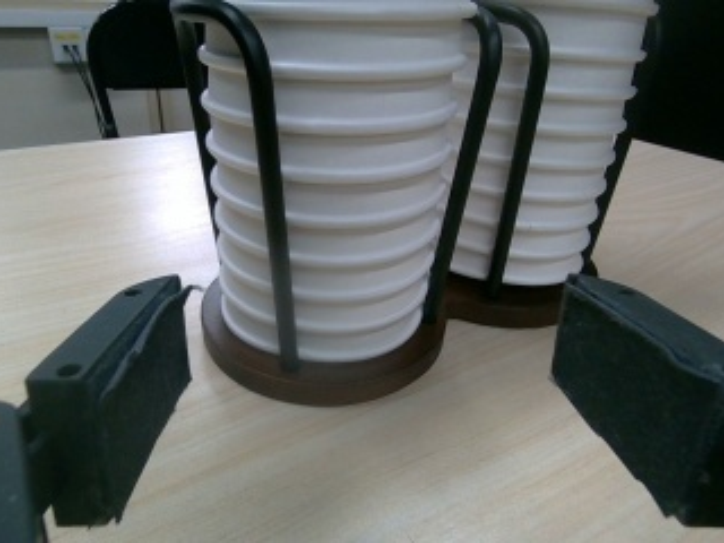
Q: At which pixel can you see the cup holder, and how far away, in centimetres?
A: <324, 369>, 18.1 centimeters
